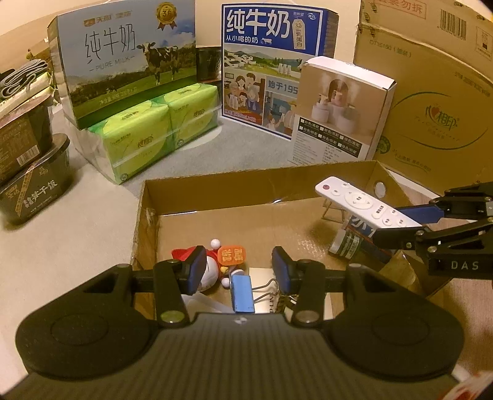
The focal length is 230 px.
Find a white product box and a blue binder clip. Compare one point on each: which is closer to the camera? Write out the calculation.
White product box: pixel (342, 111), depth ≈ 29.0 cm
Blue binder clip: pixel (242, 292), depth ≈ 20.6 cm
Comparison: 20.6 < 29.0
Closer to the camera: blue binder clip
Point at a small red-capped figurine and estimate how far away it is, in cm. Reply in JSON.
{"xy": [213, 262], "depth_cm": 21.3}
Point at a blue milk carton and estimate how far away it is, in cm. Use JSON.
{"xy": [271, 62], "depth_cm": 38.7}
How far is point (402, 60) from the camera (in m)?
0.276
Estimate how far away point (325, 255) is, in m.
0.264
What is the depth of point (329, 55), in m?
0.356
